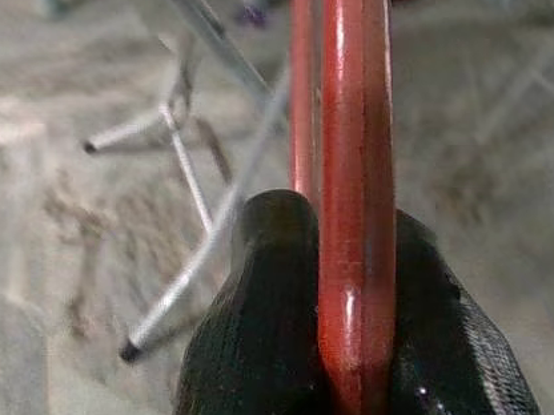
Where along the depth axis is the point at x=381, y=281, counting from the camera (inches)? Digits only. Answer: 2.4
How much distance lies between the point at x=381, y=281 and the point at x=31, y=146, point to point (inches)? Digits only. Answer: 53.3
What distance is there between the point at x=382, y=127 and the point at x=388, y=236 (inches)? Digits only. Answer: 0.5
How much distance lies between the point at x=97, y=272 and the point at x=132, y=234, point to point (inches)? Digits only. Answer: 4.0
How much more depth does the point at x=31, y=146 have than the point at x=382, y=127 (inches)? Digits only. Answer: 47.7
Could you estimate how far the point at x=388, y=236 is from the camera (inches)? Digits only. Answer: 2.4
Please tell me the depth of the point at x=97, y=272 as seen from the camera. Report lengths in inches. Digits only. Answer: 40.7
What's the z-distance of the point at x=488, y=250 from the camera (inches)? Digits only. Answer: 40.8
